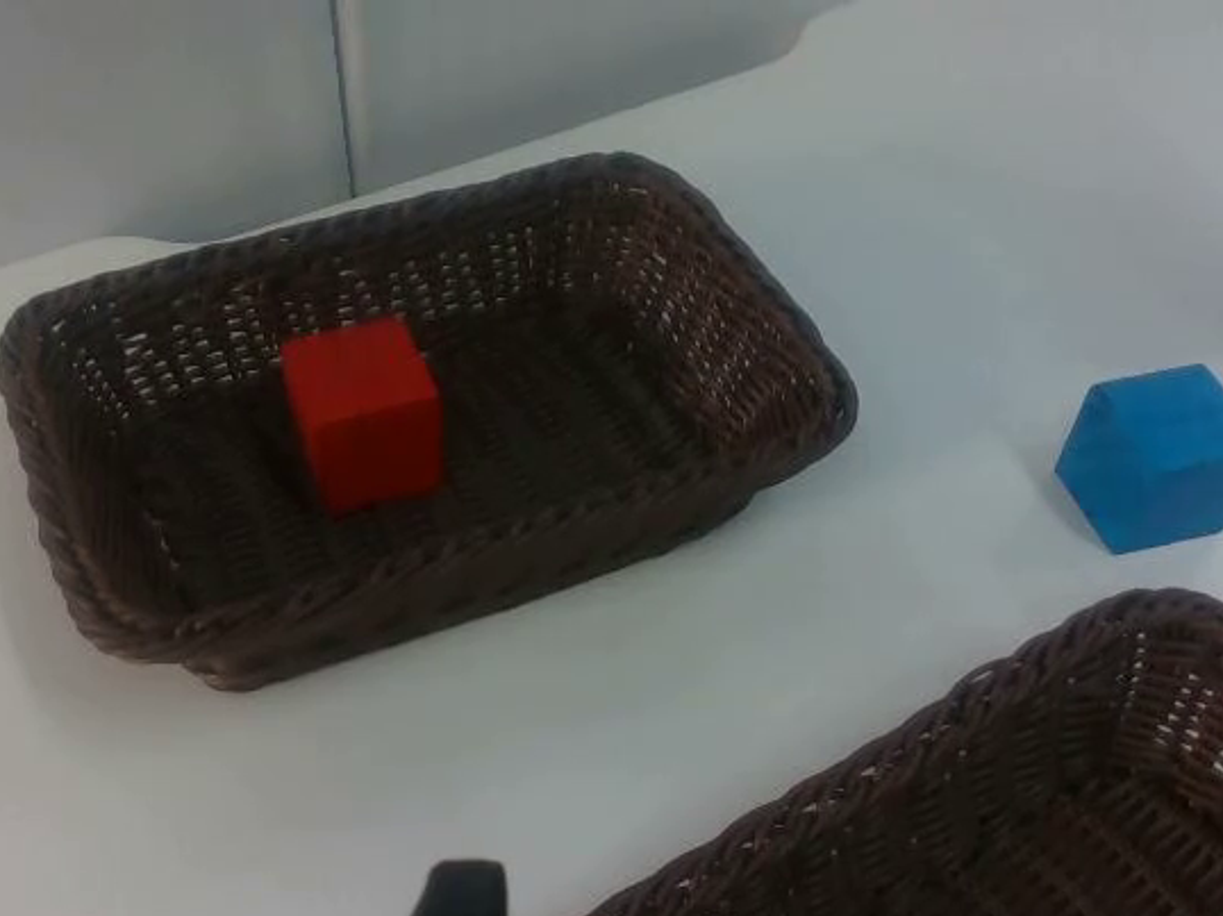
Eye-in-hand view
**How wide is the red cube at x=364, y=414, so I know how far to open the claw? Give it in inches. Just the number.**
2.1

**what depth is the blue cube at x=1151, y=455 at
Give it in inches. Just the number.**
20.6

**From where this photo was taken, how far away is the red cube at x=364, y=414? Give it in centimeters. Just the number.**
50.7

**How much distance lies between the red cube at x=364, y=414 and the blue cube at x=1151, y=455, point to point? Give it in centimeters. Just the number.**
29.3

